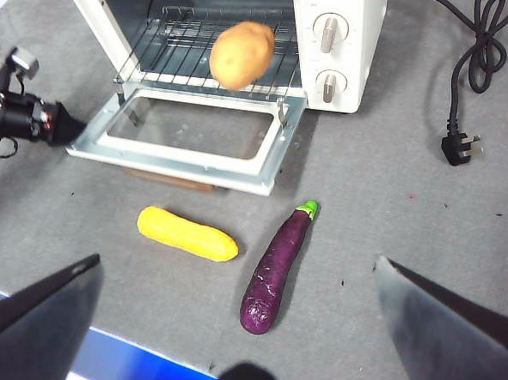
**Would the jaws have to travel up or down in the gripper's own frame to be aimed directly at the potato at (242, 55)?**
Up.

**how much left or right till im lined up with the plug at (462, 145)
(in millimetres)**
252mm to the right.

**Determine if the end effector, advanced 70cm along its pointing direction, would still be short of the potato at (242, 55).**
No.

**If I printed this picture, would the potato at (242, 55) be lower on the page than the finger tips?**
No.

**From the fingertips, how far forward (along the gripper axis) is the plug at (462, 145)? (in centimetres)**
31.2cm.

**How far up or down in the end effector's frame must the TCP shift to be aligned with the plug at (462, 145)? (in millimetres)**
41mm down.

